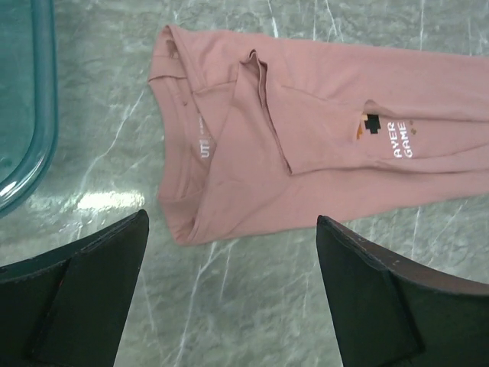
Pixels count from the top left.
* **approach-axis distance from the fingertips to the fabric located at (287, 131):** 20.5 centimeters
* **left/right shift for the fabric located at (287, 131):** 5.8 centimeters to the right
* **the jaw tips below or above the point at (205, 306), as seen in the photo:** above
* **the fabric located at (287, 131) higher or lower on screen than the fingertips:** higher
